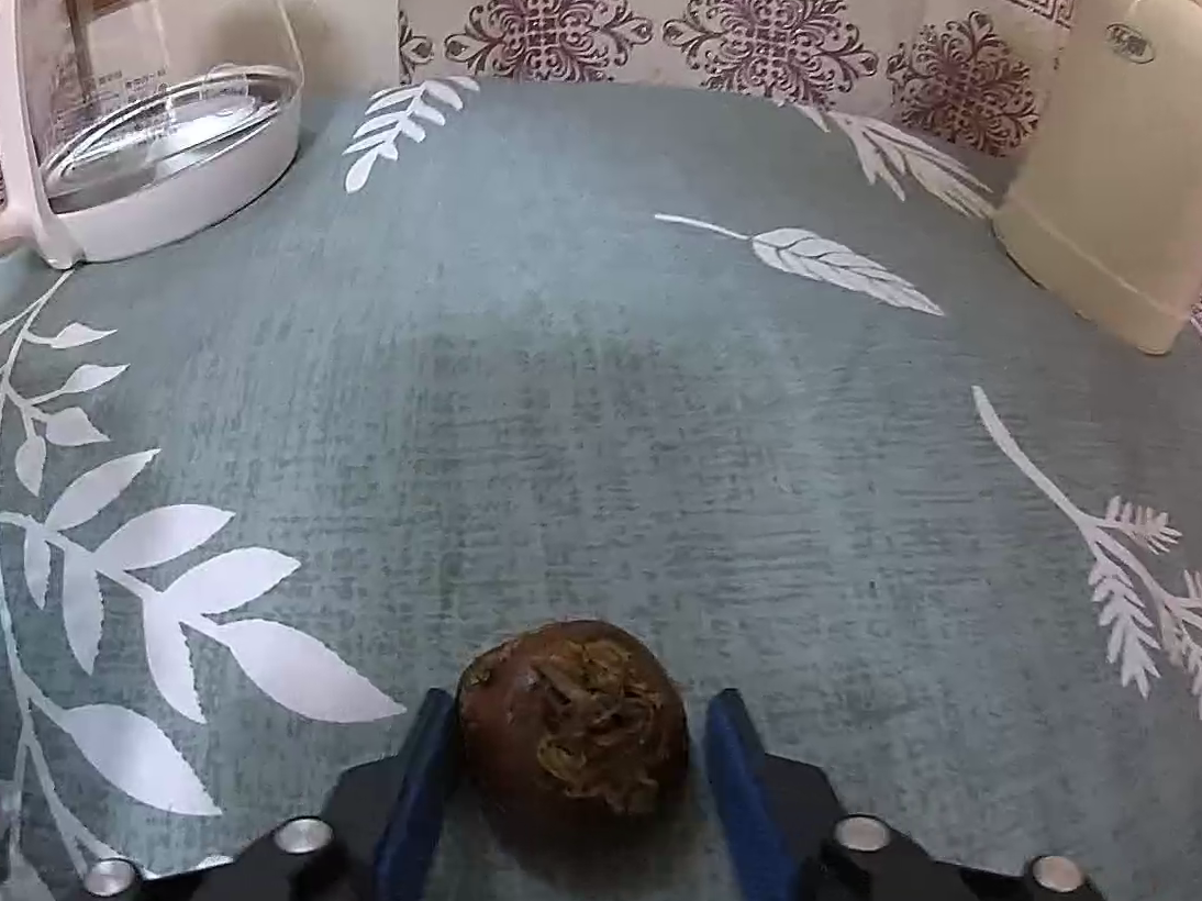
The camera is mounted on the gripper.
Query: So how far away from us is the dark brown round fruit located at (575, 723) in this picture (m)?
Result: Estimated at 0.107 m.
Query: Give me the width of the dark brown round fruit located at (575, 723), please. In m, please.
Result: About 0.039 m.
